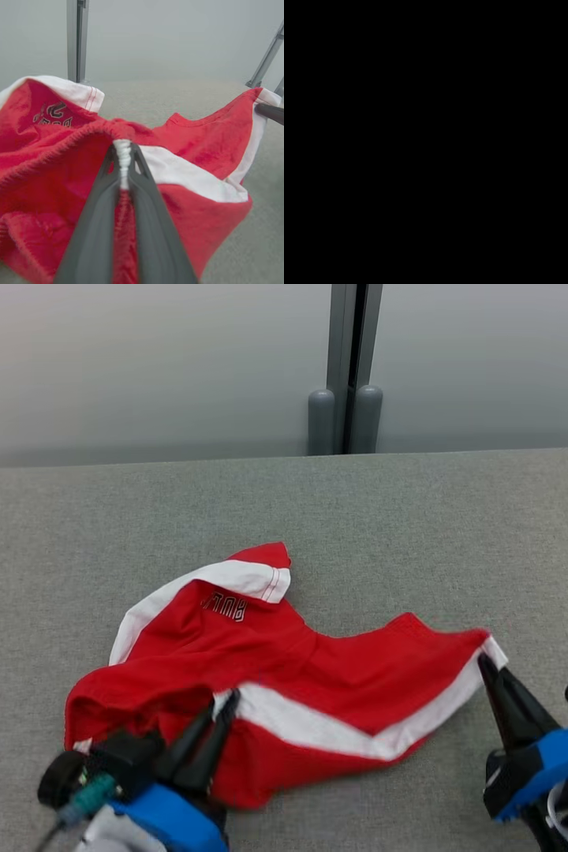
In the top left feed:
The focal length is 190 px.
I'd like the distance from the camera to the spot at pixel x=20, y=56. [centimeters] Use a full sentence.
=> The estimated depth of the spot at pixel x=20, y=56 from the camera is 53.2 centimeters.
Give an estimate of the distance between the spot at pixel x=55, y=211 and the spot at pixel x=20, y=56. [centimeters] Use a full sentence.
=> The distance from the spot at pixel x=55, y=211 to the spot at pixel x=20, y=56 is 56.7 centimeters.
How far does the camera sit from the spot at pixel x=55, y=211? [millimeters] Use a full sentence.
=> The camera sees the spot at pixel x=55, y=211 at a depth of 155 millimeters.
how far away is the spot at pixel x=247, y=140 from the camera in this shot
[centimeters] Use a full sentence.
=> The distance from the camera to the spot at pixel x=247, y=140 is 22.0 centimeters.
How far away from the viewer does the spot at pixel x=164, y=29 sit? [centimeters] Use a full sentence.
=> In this image, the depth of the spot at pixel x=164, y=29 is roughly 69.9 centimeters.
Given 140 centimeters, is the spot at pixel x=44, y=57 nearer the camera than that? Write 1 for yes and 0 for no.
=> 1
